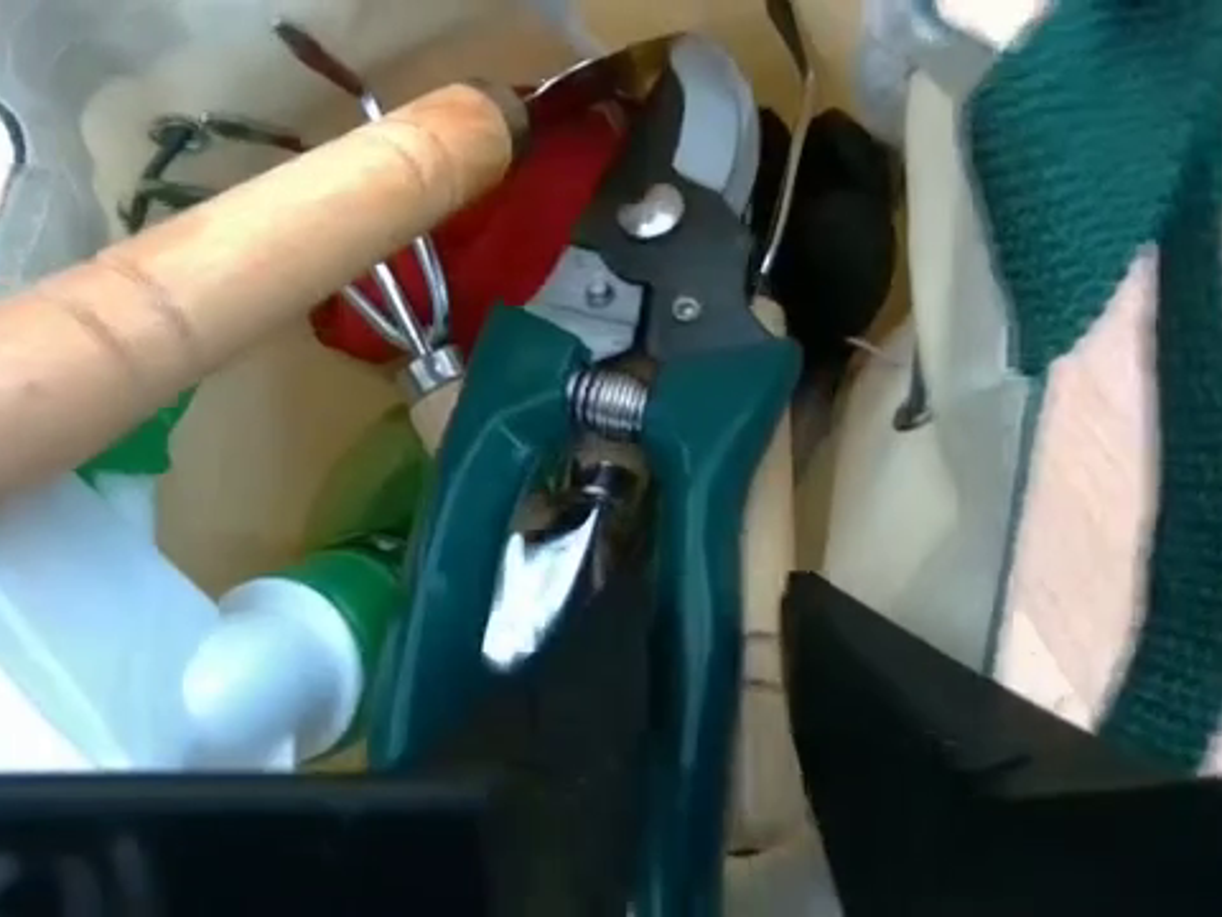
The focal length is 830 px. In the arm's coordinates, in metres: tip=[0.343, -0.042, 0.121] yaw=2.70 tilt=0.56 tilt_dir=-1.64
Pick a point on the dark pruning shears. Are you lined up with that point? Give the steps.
Dark pruning shears: at (698, 459)
Where the gripper would land: (707, 601)
Offset right in the image ≈ 0.000 m
Offset up in the image ≈ 0.019 m
Image right, in the arm's axes = (cos(yaw), sin(yaw)) = (cos(2.70), sin(2.70)) = (-0.904, 0.427)
Image up, in the arm's axes = (-sin(yaw), cos(yaw)) = (-0.427, -0.904)
Move = offset right · image right + offset up · image up = 0.000 · (-0.904, 0.427) + 0.019 · (-0.427, -0.904) = (-0.008, -0.017) m
Target = tip + move = (0.343, -0.042) + (-0.008, -0.017) = (0.335, -0.059) m
Distance to move = √((-0.008)² + (-0.017)²) = 0.019 m
Lined up (within 0.02 m)? 0.019 < 0.02, so yes
